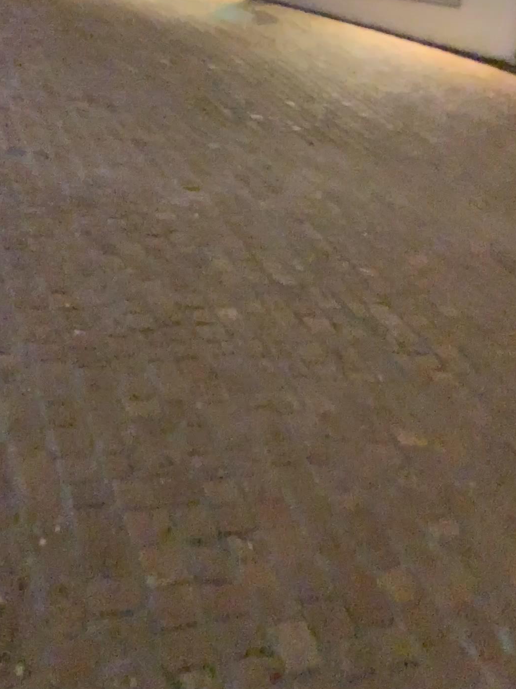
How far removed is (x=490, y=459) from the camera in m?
2.26

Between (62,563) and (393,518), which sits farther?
(393,518)

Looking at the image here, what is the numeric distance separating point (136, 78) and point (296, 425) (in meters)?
3.54

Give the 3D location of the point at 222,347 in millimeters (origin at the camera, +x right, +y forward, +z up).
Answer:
(-113, 2463, -9)

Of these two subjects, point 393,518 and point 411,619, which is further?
point 393,518

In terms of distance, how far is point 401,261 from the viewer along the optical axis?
3.39 m

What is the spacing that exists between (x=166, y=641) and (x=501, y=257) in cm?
277

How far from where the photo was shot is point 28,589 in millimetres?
1519

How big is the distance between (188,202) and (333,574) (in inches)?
83.1

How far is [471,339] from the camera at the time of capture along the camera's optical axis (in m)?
2.88

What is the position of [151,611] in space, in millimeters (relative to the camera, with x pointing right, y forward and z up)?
(-212, 1540, -532)

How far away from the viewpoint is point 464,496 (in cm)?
208

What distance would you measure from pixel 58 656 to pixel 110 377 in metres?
0.92

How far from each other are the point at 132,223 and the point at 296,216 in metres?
0.82

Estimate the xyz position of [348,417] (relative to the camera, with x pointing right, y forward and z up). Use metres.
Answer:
(0.27, 2.28, -0.21)

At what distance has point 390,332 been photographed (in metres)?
2.79

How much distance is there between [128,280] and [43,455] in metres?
0.98

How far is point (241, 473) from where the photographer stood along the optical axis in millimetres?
1971

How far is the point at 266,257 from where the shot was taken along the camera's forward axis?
10.2ft

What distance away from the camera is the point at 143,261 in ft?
9.38
